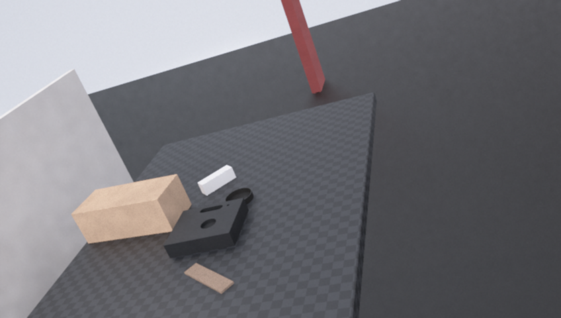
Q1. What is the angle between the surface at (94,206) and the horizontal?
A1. ~0 deg.

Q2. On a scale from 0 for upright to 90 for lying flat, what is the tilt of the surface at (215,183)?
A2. ~0 deg.

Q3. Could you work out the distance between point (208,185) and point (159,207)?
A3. ~15.1 centimeters.

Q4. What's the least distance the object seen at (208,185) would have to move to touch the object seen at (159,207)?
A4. ~4.0 centimeters.

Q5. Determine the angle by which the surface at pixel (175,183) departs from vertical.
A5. ~0 deg.

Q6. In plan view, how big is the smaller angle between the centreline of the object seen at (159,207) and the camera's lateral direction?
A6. ~16 deg.

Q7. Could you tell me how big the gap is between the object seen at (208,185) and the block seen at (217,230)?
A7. ~10.3 centimeters.

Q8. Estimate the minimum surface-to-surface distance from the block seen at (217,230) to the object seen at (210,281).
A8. ~3.8 centimeters.

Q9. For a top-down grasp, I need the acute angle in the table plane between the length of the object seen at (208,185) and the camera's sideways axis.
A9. ~35 deg.

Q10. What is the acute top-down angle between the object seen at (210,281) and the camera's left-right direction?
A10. ~47 deg.

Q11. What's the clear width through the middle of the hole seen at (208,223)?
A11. ~3.3 centimeters.

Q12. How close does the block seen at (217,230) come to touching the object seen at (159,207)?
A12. ~2.7 centimeters.

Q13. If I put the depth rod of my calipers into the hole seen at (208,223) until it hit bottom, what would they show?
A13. ~0.7 centimeters.

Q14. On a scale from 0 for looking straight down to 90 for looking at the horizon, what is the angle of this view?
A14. ~66 deg.

